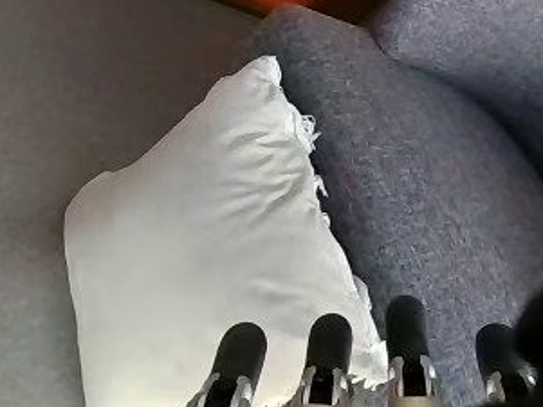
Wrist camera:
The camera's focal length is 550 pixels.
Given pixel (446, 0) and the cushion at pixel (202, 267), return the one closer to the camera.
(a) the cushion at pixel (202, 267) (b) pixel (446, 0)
(a)
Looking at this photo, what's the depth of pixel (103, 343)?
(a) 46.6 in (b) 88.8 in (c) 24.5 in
(c)
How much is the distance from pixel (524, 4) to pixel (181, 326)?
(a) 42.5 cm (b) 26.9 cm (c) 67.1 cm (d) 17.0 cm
(c)
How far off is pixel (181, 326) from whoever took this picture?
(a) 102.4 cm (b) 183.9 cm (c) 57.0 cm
(c)
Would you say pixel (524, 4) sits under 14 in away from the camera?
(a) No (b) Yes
(a)
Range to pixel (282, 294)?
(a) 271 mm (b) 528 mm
(b)
